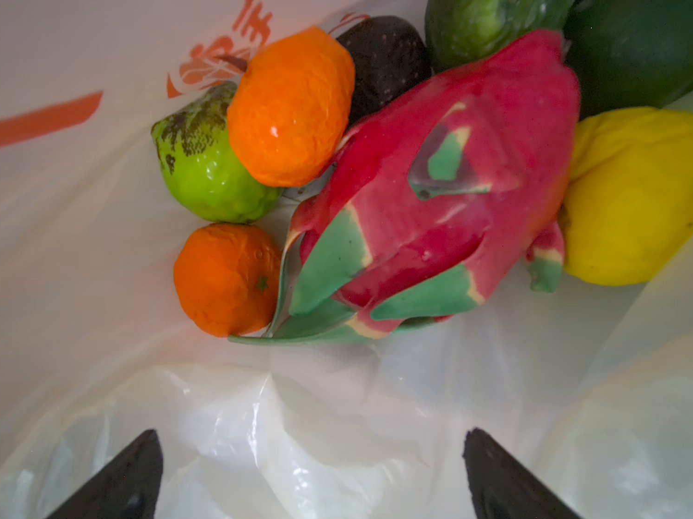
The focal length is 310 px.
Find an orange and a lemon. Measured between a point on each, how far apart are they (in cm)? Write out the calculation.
Orange: at (291, 106), depth ≈ 11.8 cm
Lemon: at (657, 168), depth ≈ 10.7 cm
Offset in the image plane ≈ 13.0 cm
Depth offset = 11.8 − 10.7 = 1.1 cm
Total distance = √(offset in the image plane² + depth offset²) = √(13.0² + 1.1²) = 13.0 cm
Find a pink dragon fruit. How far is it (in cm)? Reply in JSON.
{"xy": [438, 201], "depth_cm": 10.1}
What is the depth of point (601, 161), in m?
0.114
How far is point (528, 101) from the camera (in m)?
0.100
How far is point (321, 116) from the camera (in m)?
0.121
